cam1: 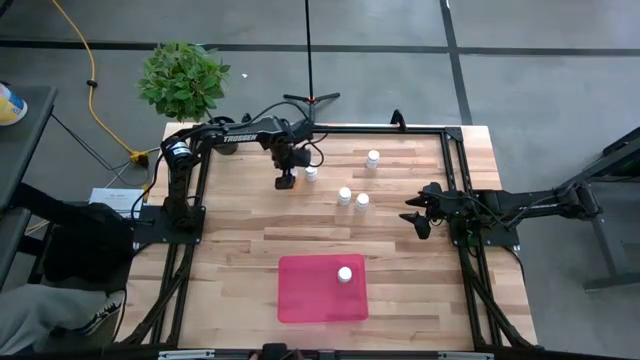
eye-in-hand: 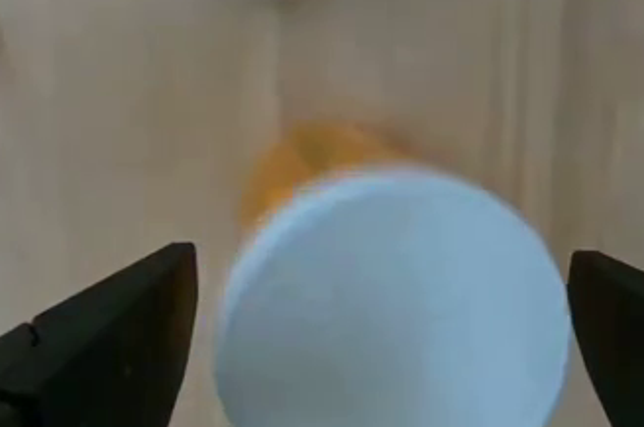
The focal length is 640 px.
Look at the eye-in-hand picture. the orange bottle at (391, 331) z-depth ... 7.5 cm
